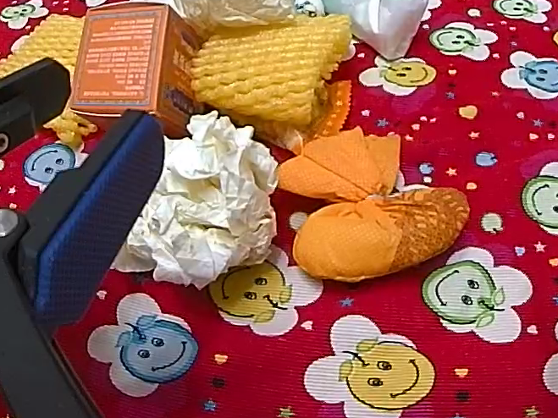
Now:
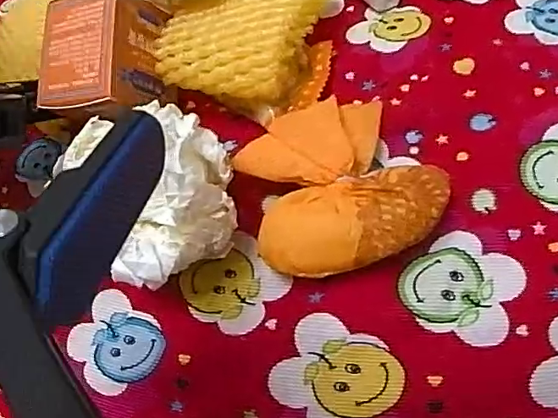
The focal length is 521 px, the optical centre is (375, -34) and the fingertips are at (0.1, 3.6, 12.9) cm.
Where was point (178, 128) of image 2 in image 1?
[236, 138]
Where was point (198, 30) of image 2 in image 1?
[236, 54]
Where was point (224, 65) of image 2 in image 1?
[262, 88]
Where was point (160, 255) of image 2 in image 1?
[213, 254]
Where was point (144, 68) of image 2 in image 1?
[180, 87]
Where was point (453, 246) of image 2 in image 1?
[468, 259]
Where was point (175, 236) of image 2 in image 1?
[225, 238]
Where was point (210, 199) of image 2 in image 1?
[260, 205]
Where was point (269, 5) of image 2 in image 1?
[304, 40]
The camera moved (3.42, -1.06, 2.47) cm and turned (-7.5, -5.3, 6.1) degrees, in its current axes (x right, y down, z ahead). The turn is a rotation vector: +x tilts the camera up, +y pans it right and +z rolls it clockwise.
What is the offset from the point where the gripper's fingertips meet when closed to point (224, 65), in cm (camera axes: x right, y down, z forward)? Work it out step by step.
In image 1: (262, 88)
Lens distortion: small
With the camera's turn undone = (262, 88) rotated by (7.5, 5.3, -6.1) degrees = (323, 25)
Parallax in x = 323 − 224 = 99 px
Pixels from centre = 323 − 375 = -52 px
Depth = (focal length × move right − pixels from centre × move ahead) / parallax = (521 × 3.42 − (-52) × 2.47) / 99 = (1781.82 − (-128.44)) / 99 = 1910.26 / 99 = 19.3 cm
Right of the camera ≈ -5.8 cm
Down from the camera ≈ 3.8 cm
From the fingertips = (right, down, depth) − fingertips = (-5.8, 3.8, 19.3) − (0.1, 3.6, 12.9) = (-5.9, 0.2, 6.4) cm
If I closed now, would that point be between the fingertips? no
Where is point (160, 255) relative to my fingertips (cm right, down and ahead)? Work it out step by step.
In image 1: (213, 254)
Lens distortion: too large to triangulate
Depth by eye ≈ 12.4 cm
Right of the camera ≈ -6.2 cm
Down from the camera ≈ 8.4 cm
From the fingertips = (right, down, depth) − fingertips = (-6.2, 8.4, 12.4) − (0.1, 3.6, 12.9) = (-6.3, 4.8, -0.5) cm
If I closed now, would that point be between the fingertips? no
